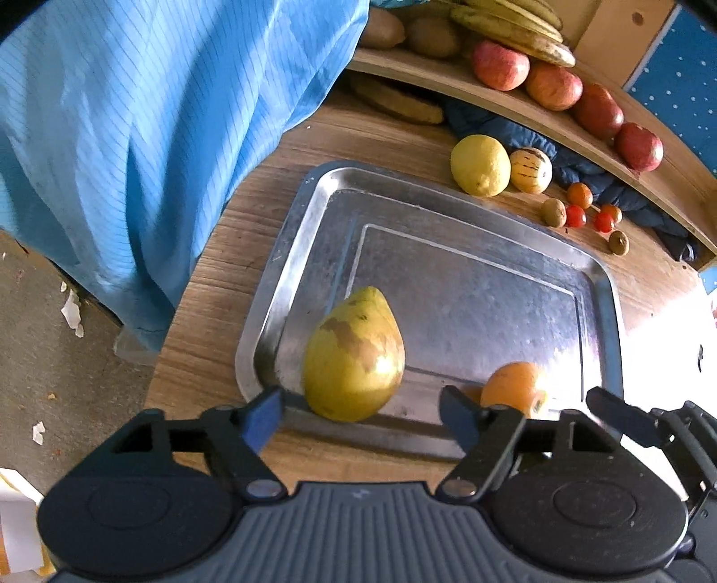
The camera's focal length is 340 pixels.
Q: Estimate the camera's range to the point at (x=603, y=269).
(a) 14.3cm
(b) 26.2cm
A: b
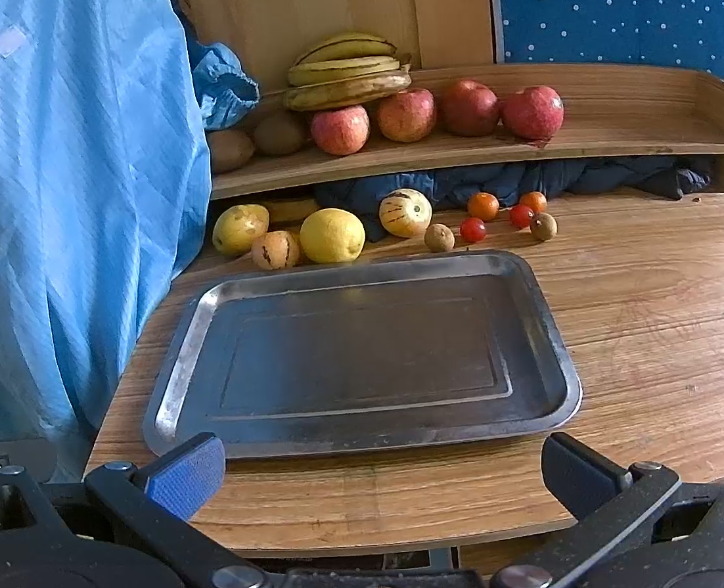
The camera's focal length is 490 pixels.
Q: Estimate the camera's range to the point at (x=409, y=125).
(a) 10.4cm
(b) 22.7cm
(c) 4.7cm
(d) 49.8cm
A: d
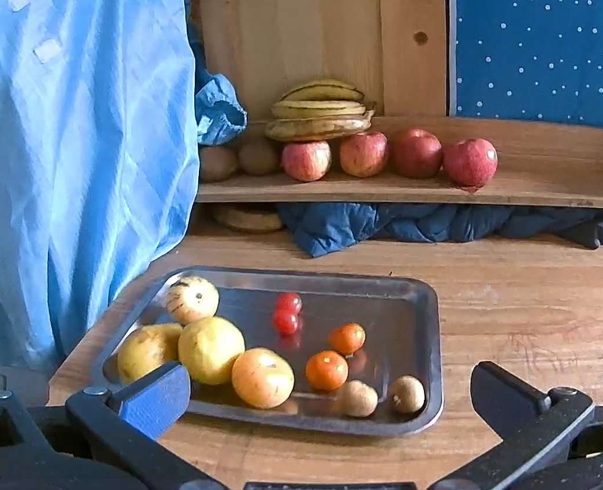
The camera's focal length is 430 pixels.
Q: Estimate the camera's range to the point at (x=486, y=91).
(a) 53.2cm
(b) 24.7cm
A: a
